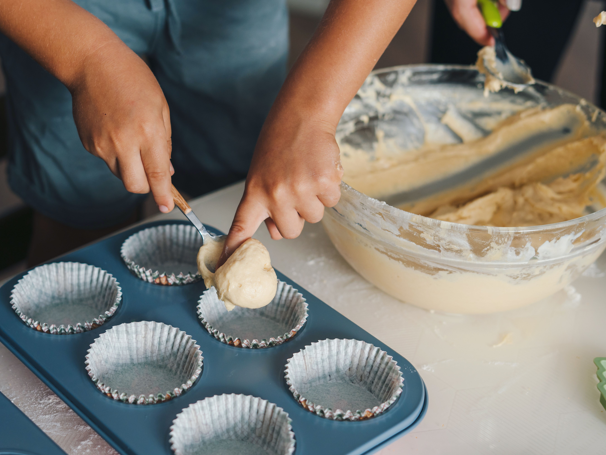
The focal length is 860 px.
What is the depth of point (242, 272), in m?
0.519
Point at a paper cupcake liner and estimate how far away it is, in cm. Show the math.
Position in the image: (232, 439)
Endpoints: (169, 438), (294, 441)
Apparent size = sqrt((294 - 169)^2 + (441 - 438)^2) = 125 px
Actual size ≈ 7.0 cm
Depth = focal length * actual size / apparent size = 860 * 7.0 / 125 = 48.2 cm
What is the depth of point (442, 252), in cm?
53.2
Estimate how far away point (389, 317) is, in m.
0.575
